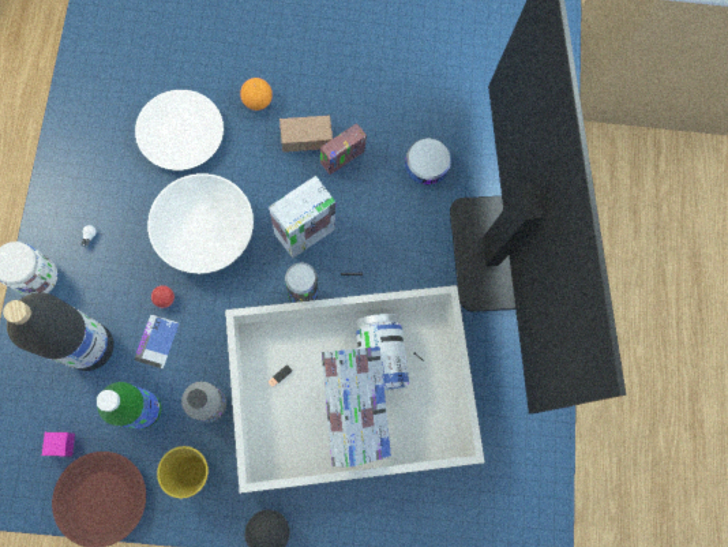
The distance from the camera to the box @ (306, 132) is 133 cm.
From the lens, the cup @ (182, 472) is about 120 cm away.
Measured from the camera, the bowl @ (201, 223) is 131 cm away.
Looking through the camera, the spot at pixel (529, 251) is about 113 cm away.
